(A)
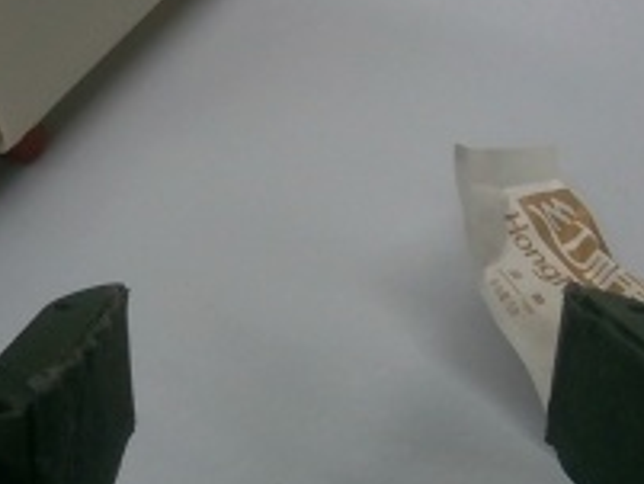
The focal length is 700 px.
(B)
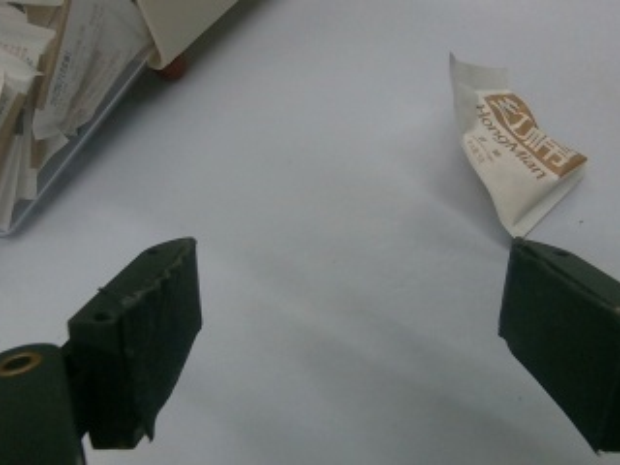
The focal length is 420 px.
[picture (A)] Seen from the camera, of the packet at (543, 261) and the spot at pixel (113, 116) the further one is the spot at pixel (113, 116).
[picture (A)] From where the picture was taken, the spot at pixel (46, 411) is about 7 cm away.
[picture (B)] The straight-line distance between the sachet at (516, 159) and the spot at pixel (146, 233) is 14 cm.
